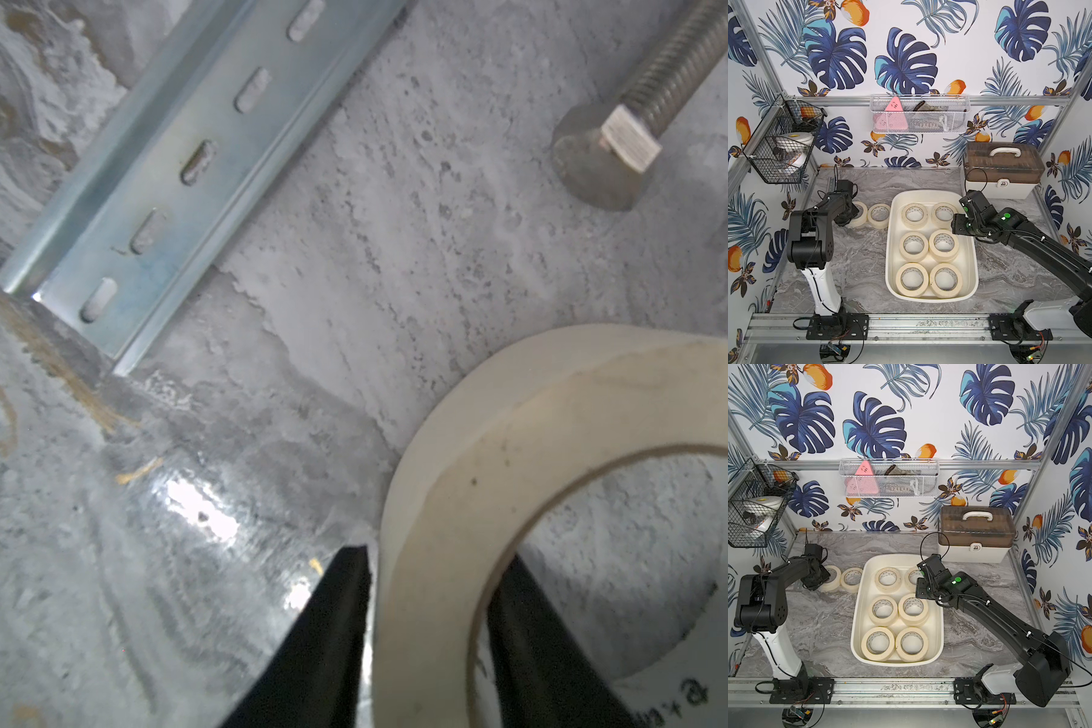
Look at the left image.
**Checking: how far is the slotted metal rail at (181,170) from the bolt at (629,124)? In centimeters, please.**
That's roughly 10.1 centimetres.

**From the viewpoint of this shot, is the slotted metal rail at (181,170) under 20 centimetres away?**
yes

**Which lies at a shorter distance from the camera: pixel (7,423) or the bolt at (629,124)?**
the bolt at (629,124)

**What is the Euclidean distance between pixel (283,564) and pixel (306,53)? In centimeters, please.**
12.0 centimetres

**Let me know whether pixel (471,142) is farther from the camera than 5 centimetres.**
yes

**If you measured straight from pixel (28,305) to pixel (612,373) with a ruler, what would you get? In centimeters, please.**
Around 13.3 centimetres.

